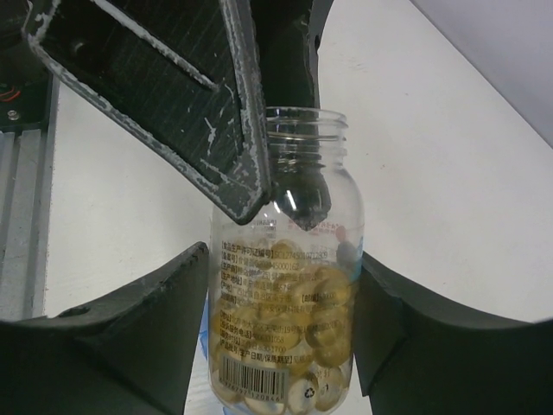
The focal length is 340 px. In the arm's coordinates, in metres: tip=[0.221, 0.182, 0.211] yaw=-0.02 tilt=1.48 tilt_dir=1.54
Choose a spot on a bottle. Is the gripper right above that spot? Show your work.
Bottle: at (285, 270)
Going straight down, the gripper lands at: (274, 249)
Offset right in the picture ~ -0.001 m
Offset up in the picture ~ -0.031 m
Picture right, in the arm's axes = (cos(yaw), sin(yaw)) = (cos(-0.02), sin(-0.02)) = (1.000, -0.020)
Picture up, in the arm's axes = (-sin(yaw), cos(yaw)) = (0.020, 1.000)
Move = offset right * picture right + offset up * picture up = -0.001 * (1.000, -0.020) + (-0.031) * (0.020, 1.000) = (-0.002, -0.031) m
Goal = tip + move = (0.221, 0.182) + (-0.002, -0.031) = (0.219, 0.151) m
Distance to move = sqrt((-0.002)**2 + (-0.031)**2) = 0.031 m
Lined up (within 0.02 m)? 0.031 >= 0.02, so no
